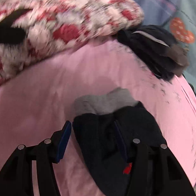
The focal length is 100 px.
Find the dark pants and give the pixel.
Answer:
(102, 137)

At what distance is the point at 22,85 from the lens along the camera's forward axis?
0.537 ft

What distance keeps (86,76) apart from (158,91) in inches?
9.09

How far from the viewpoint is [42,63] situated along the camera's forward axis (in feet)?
0.68

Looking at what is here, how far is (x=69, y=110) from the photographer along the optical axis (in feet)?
0.56

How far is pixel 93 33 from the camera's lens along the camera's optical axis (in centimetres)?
25.1

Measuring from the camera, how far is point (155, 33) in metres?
0.21

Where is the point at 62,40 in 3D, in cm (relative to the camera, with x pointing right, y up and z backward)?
(-8.8, 14.6, -20.2)

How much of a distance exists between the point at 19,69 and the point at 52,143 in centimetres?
20.5

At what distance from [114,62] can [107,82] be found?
0.288 ft

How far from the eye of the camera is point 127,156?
0.06 m

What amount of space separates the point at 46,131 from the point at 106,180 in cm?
12.6

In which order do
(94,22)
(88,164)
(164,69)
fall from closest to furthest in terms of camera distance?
1. (88,164)
2. (94,22)
3. (164,69)

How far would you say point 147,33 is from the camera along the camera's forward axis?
0.23m

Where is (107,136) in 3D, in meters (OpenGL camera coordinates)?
(0.014, -0.056, -0.132)

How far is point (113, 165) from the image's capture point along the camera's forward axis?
0.12m

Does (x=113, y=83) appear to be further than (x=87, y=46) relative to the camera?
No

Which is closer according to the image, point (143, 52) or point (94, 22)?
point (94, 22)
